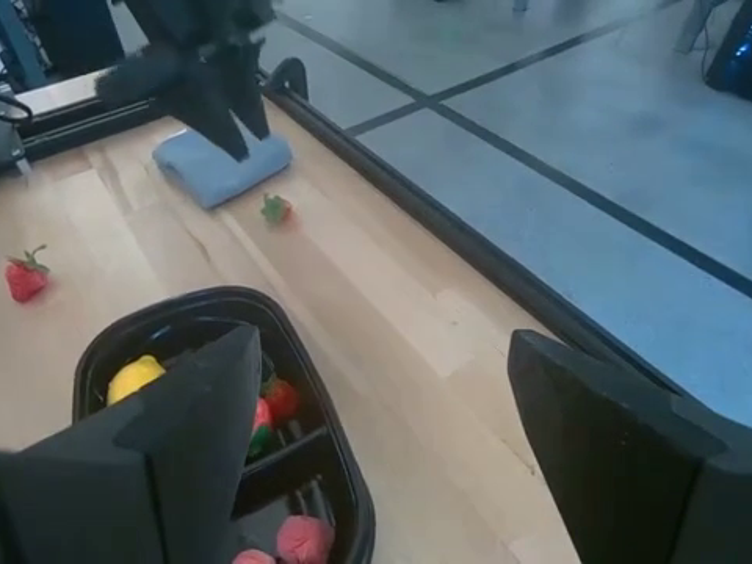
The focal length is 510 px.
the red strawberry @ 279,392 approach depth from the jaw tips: 22.0 centimetres
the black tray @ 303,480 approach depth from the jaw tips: 16.6 centimetres
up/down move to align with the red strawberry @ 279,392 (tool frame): down: 14.9 centimetres
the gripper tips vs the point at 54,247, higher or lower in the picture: lower
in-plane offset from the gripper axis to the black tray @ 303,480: left: 3.3 centimetres, then down: 18.0 centimetres
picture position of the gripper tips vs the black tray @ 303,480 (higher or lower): higher
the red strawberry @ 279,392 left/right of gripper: left
